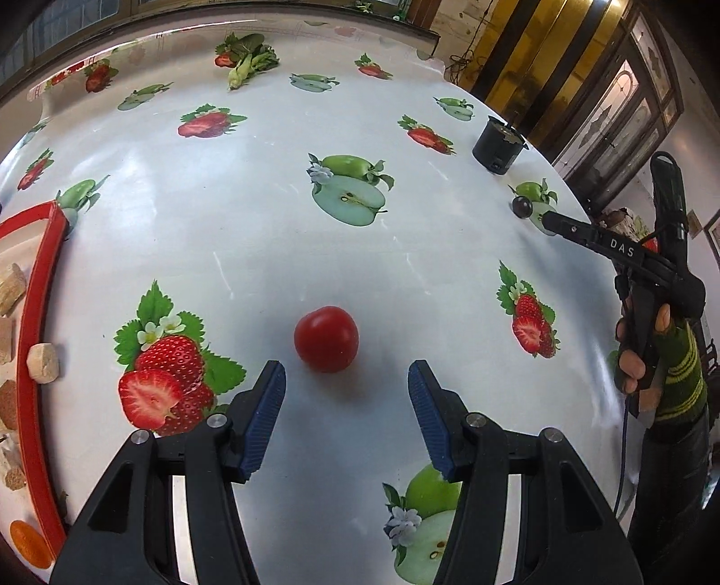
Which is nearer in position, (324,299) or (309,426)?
(309,426)

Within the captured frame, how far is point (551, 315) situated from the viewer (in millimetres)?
210

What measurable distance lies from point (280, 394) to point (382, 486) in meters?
0.08

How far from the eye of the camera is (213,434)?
68 millimetres

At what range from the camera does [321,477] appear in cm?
11.7

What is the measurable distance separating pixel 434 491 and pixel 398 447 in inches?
1.47

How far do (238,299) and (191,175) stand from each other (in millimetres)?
125

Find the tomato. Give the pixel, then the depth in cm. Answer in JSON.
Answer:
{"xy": [326, 339], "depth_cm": 12.7}

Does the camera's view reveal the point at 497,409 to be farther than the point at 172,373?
Yes

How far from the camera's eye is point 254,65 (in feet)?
0.97

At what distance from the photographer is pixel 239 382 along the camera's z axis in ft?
0.43

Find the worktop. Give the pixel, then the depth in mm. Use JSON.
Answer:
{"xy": [270, 235], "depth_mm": 176}

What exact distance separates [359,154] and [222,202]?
14.1 cm

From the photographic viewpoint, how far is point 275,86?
29.5 cm

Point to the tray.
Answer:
(33, 288)

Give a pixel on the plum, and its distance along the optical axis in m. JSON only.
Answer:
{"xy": [523, 207], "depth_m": 0.261}

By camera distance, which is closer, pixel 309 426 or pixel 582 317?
pixel 309 426

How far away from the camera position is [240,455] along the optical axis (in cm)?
6.6

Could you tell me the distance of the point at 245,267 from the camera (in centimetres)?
16.1

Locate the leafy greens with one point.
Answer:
(247,58)

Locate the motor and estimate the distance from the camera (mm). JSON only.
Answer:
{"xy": [497, 143], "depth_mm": 277}

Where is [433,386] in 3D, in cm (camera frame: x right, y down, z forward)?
(3.2, 3.4, 9.5)

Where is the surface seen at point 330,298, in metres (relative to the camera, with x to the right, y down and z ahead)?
(-0.009, 0.002, 0.165)
